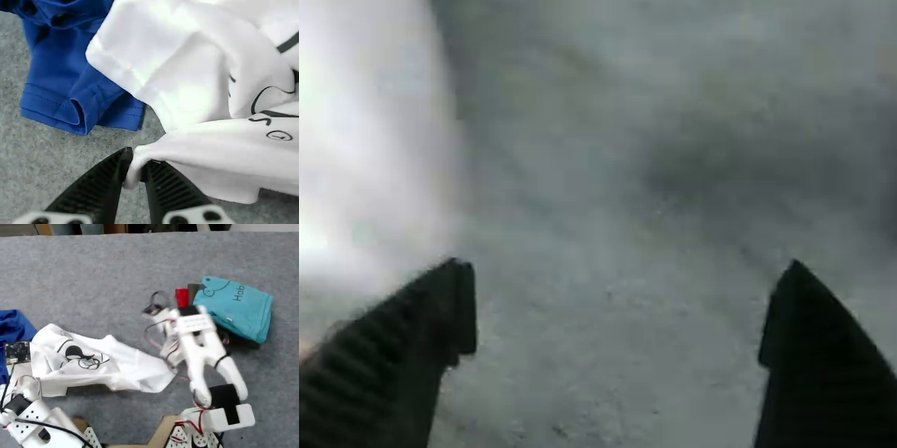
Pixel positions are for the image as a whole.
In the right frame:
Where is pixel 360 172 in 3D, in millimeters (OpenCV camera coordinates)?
(-52, -11, 150)

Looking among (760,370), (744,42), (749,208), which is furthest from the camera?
(760,370)

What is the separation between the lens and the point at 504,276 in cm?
16.7

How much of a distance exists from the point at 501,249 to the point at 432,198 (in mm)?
20

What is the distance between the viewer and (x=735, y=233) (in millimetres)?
156

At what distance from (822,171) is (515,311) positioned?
7.7cm

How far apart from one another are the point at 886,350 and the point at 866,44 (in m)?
0.079

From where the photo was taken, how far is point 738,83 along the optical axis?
13.4 cm

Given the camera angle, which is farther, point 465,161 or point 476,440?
point 476,440

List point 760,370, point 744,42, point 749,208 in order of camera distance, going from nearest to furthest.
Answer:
point 744,42 < point 749,208 < point 760,370

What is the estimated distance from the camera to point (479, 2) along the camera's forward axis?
12.5 centimetres

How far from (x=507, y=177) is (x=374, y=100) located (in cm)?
3.2

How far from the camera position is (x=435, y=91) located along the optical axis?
13.7 centimetres

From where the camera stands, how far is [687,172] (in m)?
0.146

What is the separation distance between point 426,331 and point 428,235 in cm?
5.4

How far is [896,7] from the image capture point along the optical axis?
4.89 inches

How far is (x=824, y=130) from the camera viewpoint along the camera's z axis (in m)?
0.139

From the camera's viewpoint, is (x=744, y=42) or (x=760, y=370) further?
(x=760, y=370)

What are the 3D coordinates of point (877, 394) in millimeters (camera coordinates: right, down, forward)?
(37, 22, 101)

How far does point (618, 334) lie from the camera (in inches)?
6.96

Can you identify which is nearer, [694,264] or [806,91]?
[806,91]

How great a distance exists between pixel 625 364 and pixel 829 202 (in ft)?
0.214

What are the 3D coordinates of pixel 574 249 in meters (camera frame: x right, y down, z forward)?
(-0.005, 0.006, 0.161)
